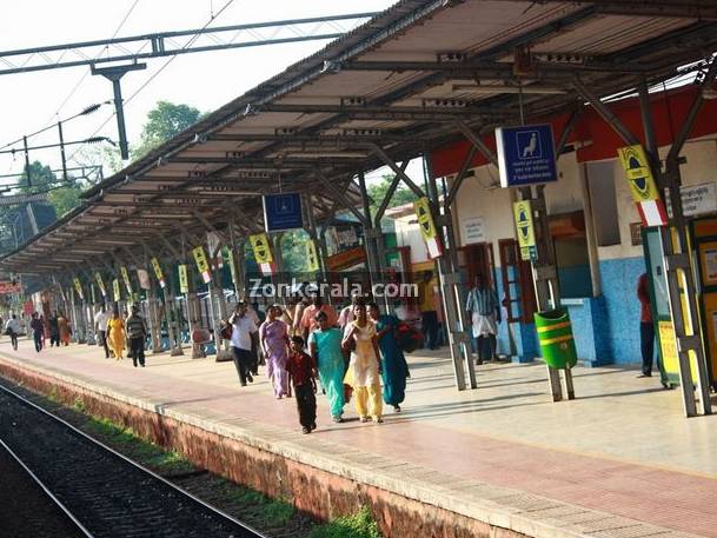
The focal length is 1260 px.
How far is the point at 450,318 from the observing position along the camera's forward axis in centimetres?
1826

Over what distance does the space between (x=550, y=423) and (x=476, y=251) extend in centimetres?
909

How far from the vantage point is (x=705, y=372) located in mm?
12843

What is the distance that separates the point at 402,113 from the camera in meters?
15.6

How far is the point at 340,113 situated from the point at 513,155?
7.89 ft

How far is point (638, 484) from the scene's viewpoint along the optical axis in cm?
964

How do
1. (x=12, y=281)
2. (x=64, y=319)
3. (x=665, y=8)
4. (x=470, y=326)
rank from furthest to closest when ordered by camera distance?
1. (x=12, y=281)
2. (x=64, y=319)
3. (x=470, y=326)
4. (x=665, y=8)

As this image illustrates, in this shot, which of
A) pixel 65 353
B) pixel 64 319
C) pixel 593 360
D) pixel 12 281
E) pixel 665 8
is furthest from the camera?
pixel 12 281

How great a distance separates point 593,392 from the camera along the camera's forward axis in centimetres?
1573

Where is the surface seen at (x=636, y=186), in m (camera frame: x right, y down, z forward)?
(2.87, -0.85, 13.01)

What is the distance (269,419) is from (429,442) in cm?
398

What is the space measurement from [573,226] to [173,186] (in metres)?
7.63

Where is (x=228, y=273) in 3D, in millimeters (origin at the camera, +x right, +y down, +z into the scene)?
(-4844, 176, 47011)

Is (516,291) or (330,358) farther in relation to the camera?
(516,291)

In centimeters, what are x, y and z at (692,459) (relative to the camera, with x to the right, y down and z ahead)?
(276, 157, 1039)

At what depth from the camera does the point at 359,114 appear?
1552 cm

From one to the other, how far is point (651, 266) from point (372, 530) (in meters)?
5.16

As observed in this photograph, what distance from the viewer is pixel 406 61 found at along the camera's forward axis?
1294 cm

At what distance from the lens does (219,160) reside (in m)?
19.4

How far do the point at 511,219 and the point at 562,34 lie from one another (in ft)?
28.6

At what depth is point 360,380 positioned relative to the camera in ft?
50.8

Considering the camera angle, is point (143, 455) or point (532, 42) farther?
point (143, 455)
